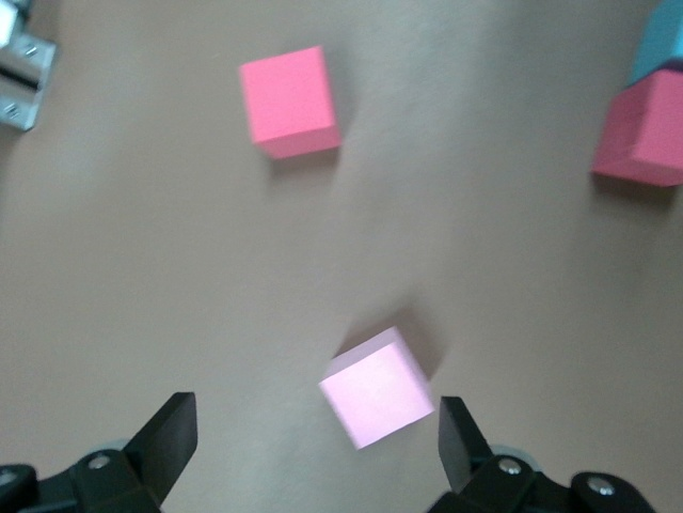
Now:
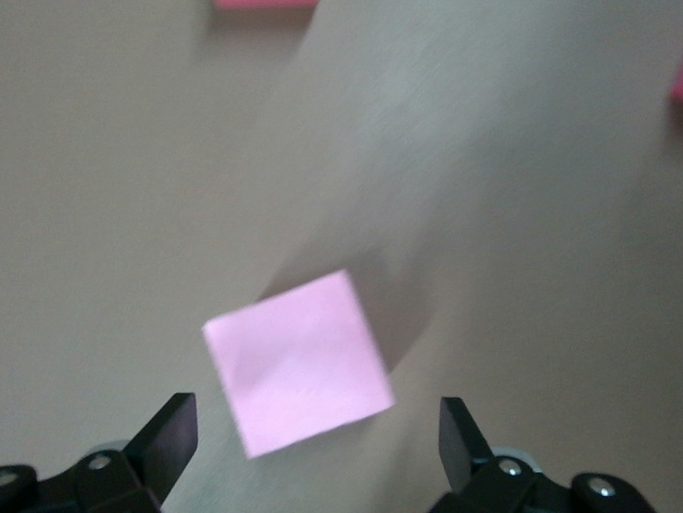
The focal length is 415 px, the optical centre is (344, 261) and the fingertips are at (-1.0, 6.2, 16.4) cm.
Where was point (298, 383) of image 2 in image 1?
[378, 406]
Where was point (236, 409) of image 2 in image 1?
[347, 426]
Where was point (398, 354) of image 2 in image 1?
[432, 371]
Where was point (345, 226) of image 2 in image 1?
[387, 292]
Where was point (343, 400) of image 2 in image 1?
[403, 412]
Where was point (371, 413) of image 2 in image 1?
[420, 417]
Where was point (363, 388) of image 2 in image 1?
[414, 404]
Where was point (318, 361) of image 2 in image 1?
[387, 392]
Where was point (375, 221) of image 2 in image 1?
[405, 286]
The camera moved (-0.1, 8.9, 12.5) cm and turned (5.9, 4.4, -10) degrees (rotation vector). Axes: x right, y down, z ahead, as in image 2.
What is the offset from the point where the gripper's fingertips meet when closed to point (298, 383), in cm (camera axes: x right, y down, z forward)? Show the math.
Same point in image 1: (378, 406)
Lens distortion: small
Without the rotation = (378, 406) rotated by (-5.9, -4.4, 10) degrees = (316, 457)
Disparity in y = 457 - 383 = 74 px
Pixels from centre = 457 - 261 = 196 px
Depth = (focal length · move down - pixels from centre · move ahead) / disparity = (415 · 8.9 - 196 · 12.5) / 74 = (3693.5 - 2450) / 74 = 1243.5 / 74 = 16.8 cm
Right of the camera = (x - centre x) · depth / focal length = (298 - 344) · 16.8 / 415 = -1.9 cm
Down from the camera = (y - centre y) · depth / focal length = (383 - 261) · 16.8 / 415 = 4.9 cm
From the fingertips = (right, down, depth) - fingertips = (-1.9, 4.9, 16.8) - (-1.0, 6.2, 16.4) = (-0.9, -1.3, 0.4) cm
If I closed now, would that point be between the fingertips? maybe
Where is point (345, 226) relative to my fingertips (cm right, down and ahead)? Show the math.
Same point in image 1: (387, 292)
Lens distortion: small
Without the rotation = (387, 292) rotated by (-5.9, -4.4, 10) degrees = (346, 339)
Disparity in y = 339 - 226 = 113 px
Pixels from centre = 339 - 261 = 78 px
Depth = (focal length · move down - pixels from centre · move ahead) / disparity = (415 · 8.9 - 78 · 12.5) / 113 = (3693.5 - 975) / 113 = 2718.5 / 113 = 24.1 cm
Right of the camera = (x - centre x) · depth / focal length = (345 - 344) · 24.1 / 415 = 0.1 cm
Down from the camera = (y - centre y) · depth / focal length = (226 - 261) · 24.1 / 415 = -2.0 cm
From the fingertips = (right, down, depth) - fingertips = (0.1, -2.0, 24.1) - (-1.0, 6.2, 16.4) = (1.1, -8.2, 7.7) cm
If I closed now, would that point be between the fingertips? no
